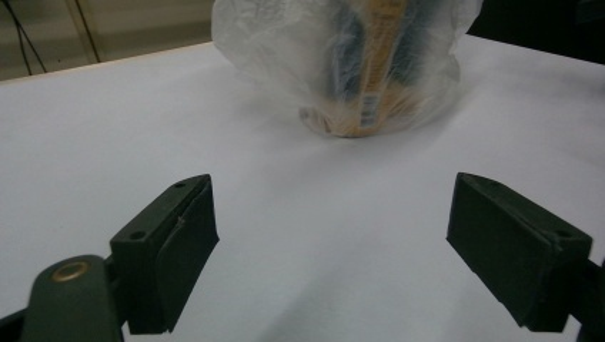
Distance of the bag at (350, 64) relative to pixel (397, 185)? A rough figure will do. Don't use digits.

nine centimetres

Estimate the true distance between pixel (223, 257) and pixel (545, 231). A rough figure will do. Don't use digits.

fifteen centimetres

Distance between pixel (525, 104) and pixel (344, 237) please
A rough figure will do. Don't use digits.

twenty-nine centimetres

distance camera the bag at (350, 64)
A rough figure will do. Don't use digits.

twenty-three centimetres

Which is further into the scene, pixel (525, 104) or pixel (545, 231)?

pixel (525, 104)

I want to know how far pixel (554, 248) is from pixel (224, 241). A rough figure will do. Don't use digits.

fifteen centimetres

